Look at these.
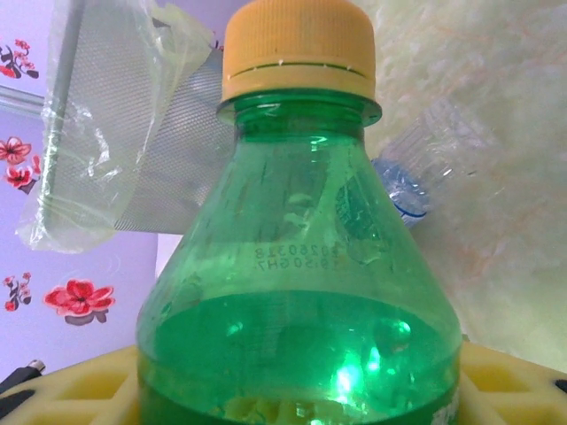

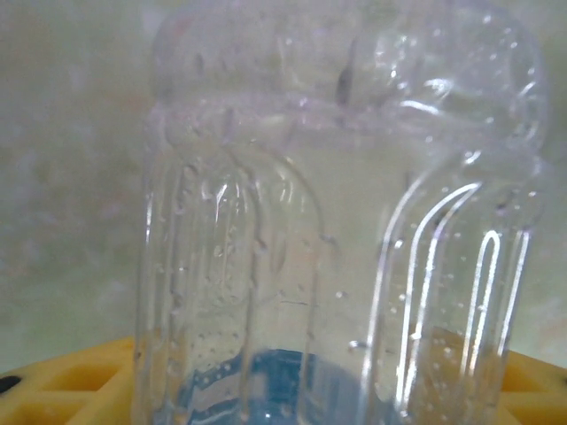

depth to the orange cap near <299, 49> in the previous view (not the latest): 0.069 metres
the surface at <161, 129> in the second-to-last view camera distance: 0.299 metres
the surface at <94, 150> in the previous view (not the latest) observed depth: 0.271 metres
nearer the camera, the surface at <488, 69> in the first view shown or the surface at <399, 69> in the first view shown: The surface at <488, 69> in the first view shown
